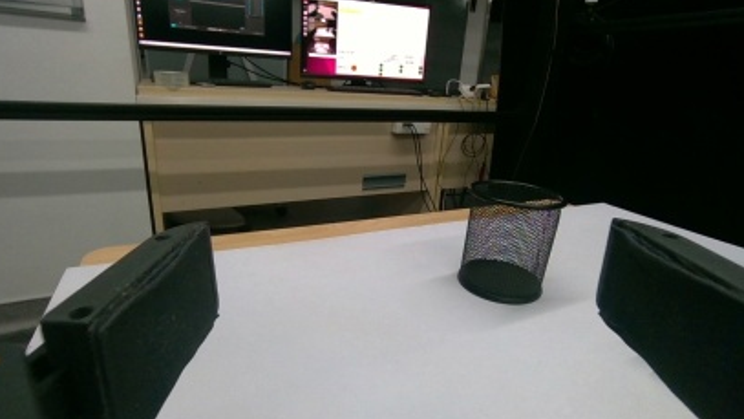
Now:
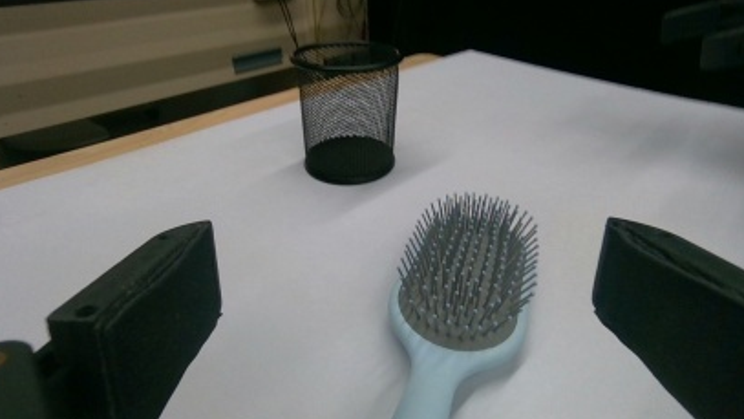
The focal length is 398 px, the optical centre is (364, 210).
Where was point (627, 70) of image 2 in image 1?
out of view
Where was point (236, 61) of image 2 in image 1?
[366, 180]
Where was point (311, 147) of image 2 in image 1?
[468, 262]
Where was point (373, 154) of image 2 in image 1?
[524, 280]
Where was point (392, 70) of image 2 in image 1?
[554, 212]
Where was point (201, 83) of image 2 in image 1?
[333, 193]
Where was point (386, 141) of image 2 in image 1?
[539, 270]
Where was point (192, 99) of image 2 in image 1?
[320, 205]
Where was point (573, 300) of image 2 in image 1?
out of view
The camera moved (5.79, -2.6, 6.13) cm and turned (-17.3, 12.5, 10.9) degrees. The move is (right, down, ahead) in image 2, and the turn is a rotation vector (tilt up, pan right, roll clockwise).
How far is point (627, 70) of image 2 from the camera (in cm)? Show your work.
In image 1: out of view, so can't triangulate
Estimated depth ≈ 88.6 cm
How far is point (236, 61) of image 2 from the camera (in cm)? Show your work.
In image 1: (366, 180)
Lens distortion: small
With the camera's turn undone = (366, 180) rotated by (17.3, -12.5, -10.9) degrees = (256, 59)
Parallax in x = 256 − 236 = 20 px
Pixels from centre = 256 − 364 = -108 px
Depth = (focal length × move right − pixels from centre × move ahead) ÷ parallax = (398 × 5.79 − (-108) × 6.13) ÷ 20 = (2304.42 − (-662.04)) ÷ 20 = 2966.46 ÷ 20 = 148.3 cm
